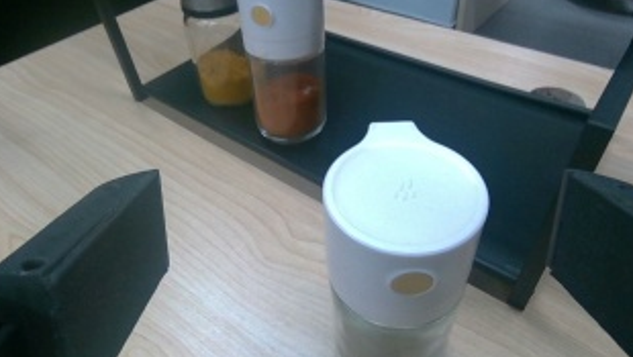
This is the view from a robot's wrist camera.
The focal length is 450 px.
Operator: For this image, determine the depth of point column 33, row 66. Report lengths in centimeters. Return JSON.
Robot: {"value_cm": 54.3}
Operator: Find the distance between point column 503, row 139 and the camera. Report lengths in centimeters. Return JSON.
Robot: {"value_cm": 37.3}
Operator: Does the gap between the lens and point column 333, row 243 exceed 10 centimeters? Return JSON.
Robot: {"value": true}
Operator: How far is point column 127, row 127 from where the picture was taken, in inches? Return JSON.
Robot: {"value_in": 17.1}
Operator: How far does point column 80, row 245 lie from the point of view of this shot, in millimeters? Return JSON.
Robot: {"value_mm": 67}
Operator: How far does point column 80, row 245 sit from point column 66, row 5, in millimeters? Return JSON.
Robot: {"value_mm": 939}
